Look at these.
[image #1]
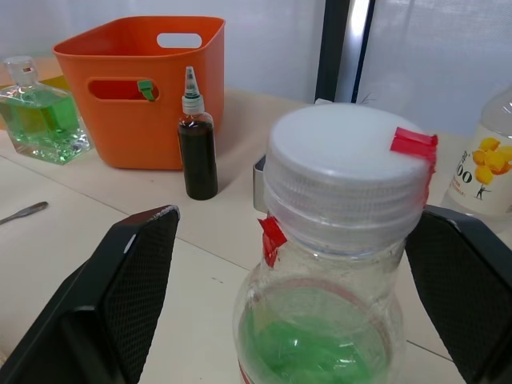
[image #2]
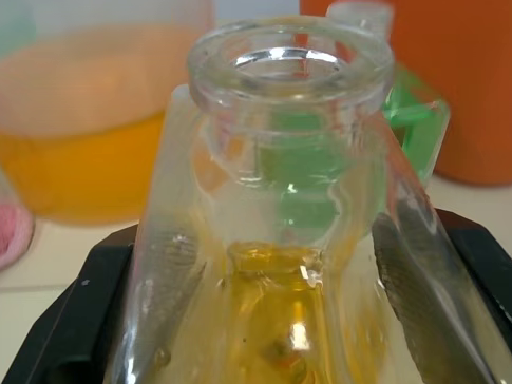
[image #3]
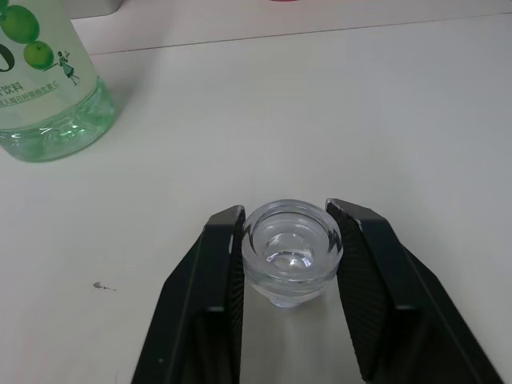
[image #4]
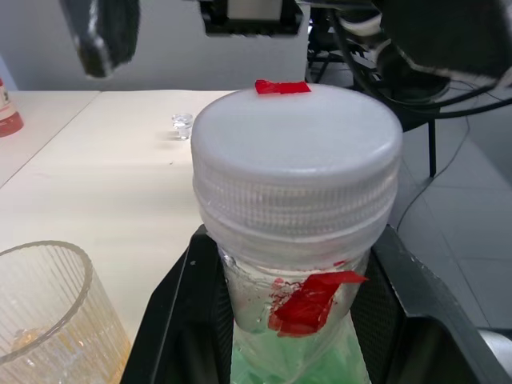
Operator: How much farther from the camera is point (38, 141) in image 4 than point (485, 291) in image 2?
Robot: 375 millimeters
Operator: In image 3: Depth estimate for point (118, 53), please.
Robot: roughly 224 millimeters
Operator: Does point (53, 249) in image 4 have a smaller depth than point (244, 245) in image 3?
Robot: no
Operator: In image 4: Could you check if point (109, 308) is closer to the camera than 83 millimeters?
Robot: no
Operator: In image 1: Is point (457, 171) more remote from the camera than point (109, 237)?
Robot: yes
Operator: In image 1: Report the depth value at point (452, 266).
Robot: roughly 71 millimeters
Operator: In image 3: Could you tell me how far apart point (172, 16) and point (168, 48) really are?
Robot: roughly 56 millimeters
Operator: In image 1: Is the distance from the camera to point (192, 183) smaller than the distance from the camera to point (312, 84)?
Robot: yes
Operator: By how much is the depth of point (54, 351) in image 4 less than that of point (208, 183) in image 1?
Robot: 226 millimeters
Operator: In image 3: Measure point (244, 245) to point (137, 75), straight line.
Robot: roughly 164 millimeters
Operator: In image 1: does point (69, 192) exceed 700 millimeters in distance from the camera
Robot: no
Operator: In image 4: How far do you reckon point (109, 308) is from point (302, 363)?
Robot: roughly 138 millimeters
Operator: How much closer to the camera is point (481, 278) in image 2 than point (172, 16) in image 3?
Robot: 193 millimeters
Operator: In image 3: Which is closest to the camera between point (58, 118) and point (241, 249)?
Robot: point (241, 249)
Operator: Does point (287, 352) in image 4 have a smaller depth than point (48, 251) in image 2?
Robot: yes
